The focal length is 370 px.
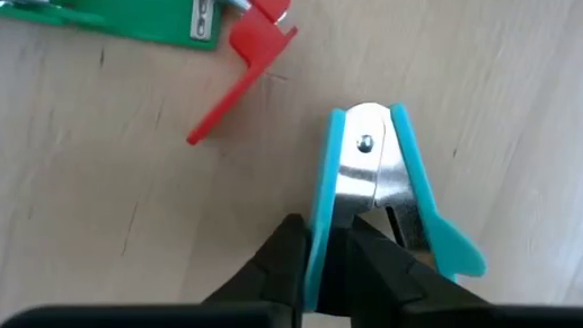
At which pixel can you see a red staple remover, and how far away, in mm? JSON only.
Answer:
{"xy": [252, 51], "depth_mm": 90}

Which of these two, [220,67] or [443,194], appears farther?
[443,194]

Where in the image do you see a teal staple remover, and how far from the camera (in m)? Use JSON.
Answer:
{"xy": [381, 187], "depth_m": 0.095}

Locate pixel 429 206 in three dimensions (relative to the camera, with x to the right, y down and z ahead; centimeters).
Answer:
(3.6, 1.1, 9.5)

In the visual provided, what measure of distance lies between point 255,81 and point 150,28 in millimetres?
29

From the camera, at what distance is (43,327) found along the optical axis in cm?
3.3

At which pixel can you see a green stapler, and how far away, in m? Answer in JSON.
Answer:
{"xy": [100, 14], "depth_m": 0.083}

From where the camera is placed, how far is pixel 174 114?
9.7 cm

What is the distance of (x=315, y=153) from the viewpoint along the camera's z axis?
0.353 feet

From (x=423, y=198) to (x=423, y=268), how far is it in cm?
2.8

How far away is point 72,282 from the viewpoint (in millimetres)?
99

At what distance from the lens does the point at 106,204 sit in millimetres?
97

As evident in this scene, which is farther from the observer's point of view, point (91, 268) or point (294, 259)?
point (91, 268)

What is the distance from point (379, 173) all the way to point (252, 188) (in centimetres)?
3.6

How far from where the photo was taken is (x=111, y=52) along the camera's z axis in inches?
3.56

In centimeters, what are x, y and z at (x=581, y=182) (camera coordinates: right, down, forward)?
(10.4, 0.6, 13.0)

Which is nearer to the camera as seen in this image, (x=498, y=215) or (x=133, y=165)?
(x=133, y=165)

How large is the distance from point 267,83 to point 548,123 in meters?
0.096

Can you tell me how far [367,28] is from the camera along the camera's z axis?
0.103 metres

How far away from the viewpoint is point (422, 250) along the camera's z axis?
98 millimetres
